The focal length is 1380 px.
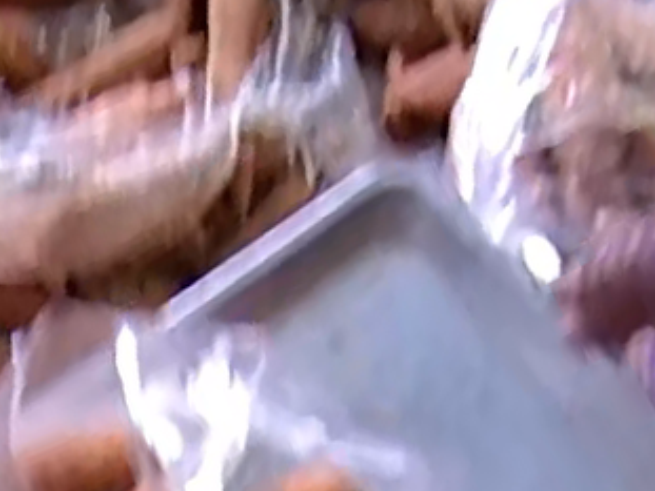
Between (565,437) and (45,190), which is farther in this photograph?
(45,190)

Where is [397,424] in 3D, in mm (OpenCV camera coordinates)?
(27, 69, 538)

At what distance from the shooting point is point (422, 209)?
0.565 meters

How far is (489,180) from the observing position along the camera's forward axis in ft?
1.987

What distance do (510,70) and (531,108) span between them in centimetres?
2.2

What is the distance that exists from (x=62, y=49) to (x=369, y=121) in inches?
6.37

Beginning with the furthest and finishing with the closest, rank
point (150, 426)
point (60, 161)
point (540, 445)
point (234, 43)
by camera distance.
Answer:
point (234, 43)
point (60, 161)
point (540, 445)
point (150, 426)

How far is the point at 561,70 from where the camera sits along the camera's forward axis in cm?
61.2

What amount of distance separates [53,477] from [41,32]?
10.78 inches

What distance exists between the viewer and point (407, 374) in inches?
21.38

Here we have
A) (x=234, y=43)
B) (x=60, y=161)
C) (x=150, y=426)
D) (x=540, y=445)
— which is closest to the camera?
(x=150, y=426)

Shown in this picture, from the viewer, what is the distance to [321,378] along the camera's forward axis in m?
0.545

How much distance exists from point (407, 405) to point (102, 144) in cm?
17.7

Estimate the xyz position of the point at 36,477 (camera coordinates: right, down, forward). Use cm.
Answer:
(-10.3, 8.2, 48.8)

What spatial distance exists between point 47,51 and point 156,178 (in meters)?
0.123

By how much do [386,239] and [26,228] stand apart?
0.552 ft

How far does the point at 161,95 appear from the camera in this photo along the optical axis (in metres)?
0.648

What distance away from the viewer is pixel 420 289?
55.6cm

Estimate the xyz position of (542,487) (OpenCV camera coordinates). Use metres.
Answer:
(0.081, 0.091, 0.528)

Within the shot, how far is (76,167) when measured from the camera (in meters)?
0.599

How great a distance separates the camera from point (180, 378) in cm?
41.4

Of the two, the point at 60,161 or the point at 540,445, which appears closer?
the point at 540,445
